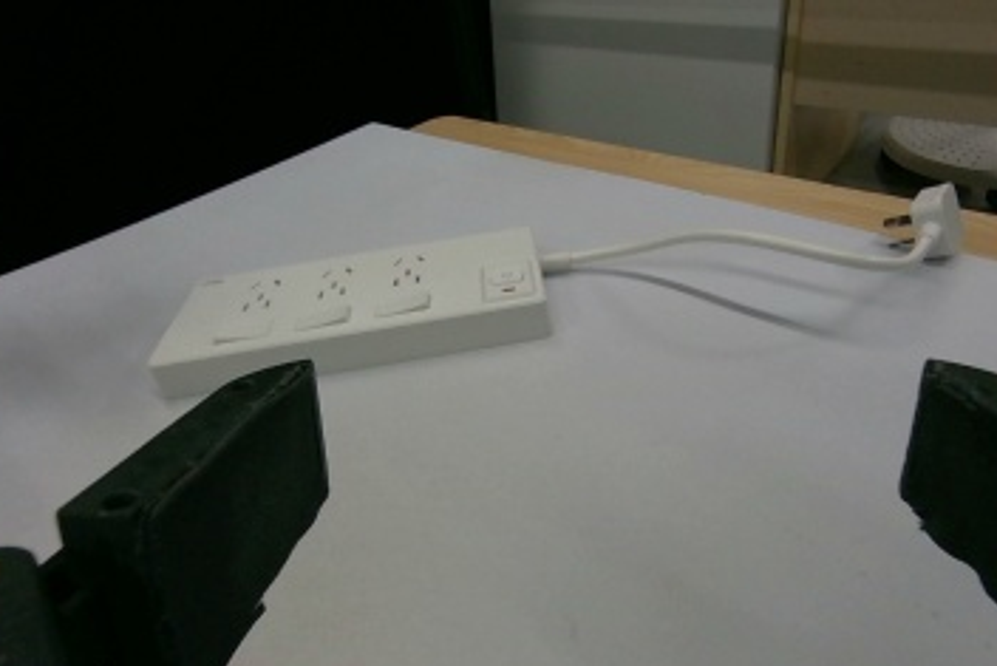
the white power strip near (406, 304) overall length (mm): 212
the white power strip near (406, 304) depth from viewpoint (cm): 33.3
